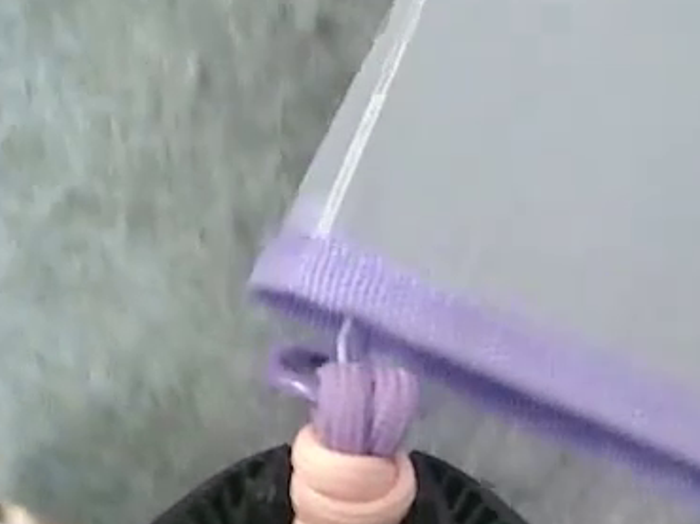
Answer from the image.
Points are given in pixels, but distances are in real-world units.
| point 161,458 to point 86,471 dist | 1.0 inches |
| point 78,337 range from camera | 10.5 inches |
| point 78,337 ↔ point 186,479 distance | 2.1 inches |
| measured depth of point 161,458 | 10.3 inches |
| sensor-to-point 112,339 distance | 10.4 inches |
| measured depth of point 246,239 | 10.1 inches |
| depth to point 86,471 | 10.5 inches |
